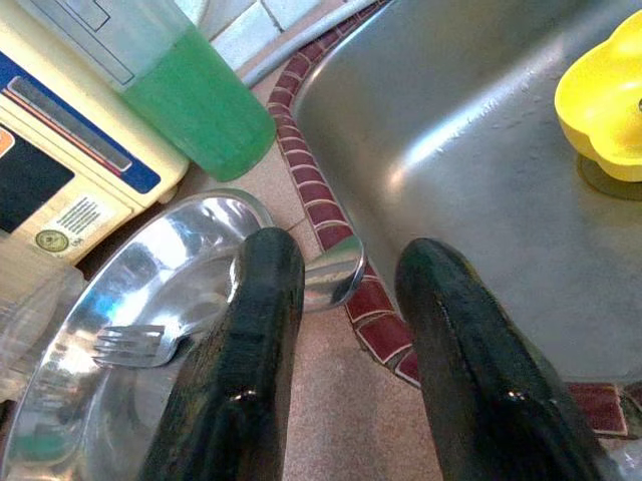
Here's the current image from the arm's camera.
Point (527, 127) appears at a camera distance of 354 millimetres.
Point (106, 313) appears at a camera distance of 219 millimetres.
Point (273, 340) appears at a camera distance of 64 millimetres.
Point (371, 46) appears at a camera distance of 328 millimetres.
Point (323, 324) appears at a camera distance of 152 millimetres.
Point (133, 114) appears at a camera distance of 236 millimetres.
